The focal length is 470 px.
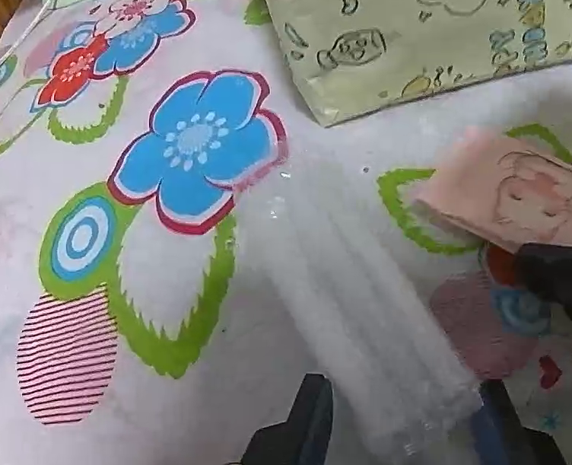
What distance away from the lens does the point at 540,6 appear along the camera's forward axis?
145 mm

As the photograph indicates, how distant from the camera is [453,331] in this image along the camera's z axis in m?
0.133

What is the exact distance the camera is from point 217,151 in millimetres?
200

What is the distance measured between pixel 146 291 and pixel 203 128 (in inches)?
3.15

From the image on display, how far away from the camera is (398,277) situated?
139mm

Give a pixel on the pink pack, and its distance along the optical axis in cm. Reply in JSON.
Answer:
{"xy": [515, 193], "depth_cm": 13.0}

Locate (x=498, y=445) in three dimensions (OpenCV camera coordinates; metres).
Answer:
(0.041, 0.043, 0.080)

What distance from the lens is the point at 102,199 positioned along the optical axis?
206 millimetres

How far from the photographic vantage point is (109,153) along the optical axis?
0.222 m

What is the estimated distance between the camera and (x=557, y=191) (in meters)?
0.127

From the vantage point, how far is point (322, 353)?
0.136m

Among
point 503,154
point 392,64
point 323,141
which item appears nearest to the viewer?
point 503,154

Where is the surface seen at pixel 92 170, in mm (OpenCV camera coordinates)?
(-98, -31, 219)

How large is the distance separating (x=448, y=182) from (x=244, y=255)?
0.246 ft

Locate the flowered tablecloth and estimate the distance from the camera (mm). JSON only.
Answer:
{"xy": [88, 345], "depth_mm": 166}

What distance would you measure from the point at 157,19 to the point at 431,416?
0.957 feet

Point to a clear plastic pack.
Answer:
[347, 292]

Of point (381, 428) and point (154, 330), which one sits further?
point (154, 330)

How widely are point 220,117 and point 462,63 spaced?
0.109m

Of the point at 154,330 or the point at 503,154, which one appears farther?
the point at 154,330
